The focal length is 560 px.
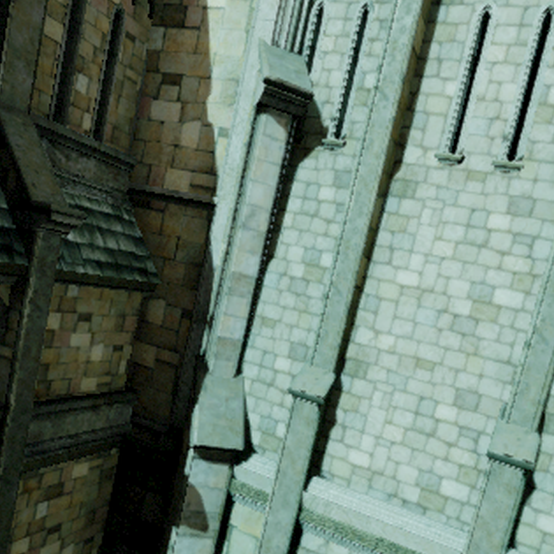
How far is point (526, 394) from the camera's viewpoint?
835cm

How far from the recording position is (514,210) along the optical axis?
30.3 ft

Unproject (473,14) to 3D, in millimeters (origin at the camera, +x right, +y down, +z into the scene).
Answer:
(3305, -4270, 9916)

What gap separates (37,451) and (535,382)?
8.30 metres

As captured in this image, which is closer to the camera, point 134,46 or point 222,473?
point 222,473

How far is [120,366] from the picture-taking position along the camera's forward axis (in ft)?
37.1

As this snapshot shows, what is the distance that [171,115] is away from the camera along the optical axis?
480 inches

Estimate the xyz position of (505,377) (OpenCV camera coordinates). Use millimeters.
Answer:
(3711, 1655, 8820)

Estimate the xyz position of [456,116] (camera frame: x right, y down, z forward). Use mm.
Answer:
(3068, -2640, 9889)

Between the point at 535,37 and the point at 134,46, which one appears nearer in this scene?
the point at 535,37

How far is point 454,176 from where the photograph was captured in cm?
975

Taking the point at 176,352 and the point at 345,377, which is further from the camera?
the point at 176,352

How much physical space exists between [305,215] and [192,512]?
592 centimetres

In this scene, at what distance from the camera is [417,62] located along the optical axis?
10.2 meters

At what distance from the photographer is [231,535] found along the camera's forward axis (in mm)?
10293

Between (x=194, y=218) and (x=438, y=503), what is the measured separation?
7.15 metres

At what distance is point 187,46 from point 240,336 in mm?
6013

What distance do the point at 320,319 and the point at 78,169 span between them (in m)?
5.38

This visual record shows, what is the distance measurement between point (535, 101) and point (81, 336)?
28.4ft

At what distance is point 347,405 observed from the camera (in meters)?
9.81

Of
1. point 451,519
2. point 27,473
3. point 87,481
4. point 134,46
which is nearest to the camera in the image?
point 451,519

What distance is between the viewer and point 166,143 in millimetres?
12184

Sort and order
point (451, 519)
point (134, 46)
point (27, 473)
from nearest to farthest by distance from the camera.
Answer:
point (451, 519) → point (27, 473) → point (134, 46)
